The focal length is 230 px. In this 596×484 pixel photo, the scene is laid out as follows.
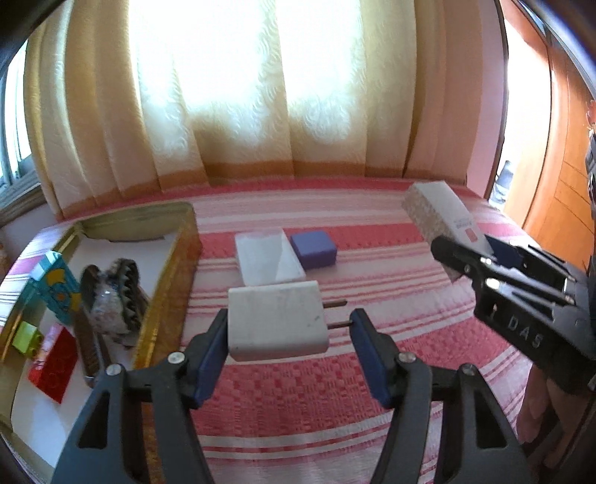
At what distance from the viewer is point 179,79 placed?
0.812ft

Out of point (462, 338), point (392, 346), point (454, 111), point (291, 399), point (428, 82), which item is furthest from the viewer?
point (454, 111)

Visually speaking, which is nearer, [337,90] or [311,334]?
[311,334]

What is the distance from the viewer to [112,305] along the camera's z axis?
110 millimetres

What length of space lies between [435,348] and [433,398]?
0.113 metres

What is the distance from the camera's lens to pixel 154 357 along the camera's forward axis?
4.08 inches

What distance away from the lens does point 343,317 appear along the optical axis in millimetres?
179

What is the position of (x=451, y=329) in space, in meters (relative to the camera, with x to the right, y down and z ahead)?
(0.144, 0.067, 0.160)

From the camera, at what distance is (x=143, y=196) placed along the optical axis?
0.358 metres

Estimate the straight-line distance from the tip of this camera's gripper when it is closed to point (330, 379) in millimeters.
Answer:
56

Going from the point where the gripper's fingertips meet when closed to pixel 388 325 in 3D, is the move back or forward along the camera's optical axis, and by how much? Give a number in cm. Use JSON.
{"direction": "forward", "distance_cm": 3.9}

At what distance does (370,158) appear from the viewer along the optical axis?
0.421m

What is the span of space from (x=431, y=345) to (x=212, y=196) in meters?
0.364

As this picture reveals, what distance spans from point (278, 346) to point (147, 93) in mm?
389

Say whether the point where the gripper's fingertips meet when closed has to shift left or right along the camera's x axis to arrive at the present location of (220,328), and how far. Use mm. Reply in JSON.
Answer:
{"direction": "left", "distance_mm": 32}

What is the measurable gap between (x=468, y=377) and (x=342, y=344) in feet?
0.359

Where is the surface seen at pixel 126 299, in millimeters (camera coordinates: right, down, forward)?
(-109, 30, 119)

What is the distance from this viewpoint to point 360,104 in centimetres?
32.7

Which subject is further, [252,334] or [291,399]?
[291,399]

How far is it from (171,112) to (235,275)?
284 millimetres

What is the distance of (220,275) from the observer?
21.3cm

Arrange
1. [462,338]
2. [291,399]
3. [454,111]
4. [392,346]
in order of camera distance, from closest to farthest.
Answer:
[392,346], [291,399], [462,338], [454,111]

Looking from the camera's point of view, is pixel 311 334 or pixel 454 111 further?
pixel 454 111

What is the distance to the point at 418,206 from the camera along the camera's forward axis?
0.150 meters

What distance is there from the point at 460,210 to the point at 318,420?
0.180 metres

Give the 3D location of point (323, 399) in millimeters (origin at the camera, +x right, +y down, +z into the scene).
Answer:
(21, 93, 124)

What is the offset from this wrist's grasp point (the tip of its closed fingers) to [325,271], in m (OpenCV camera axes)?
(0.033, -0.018, 0.090)
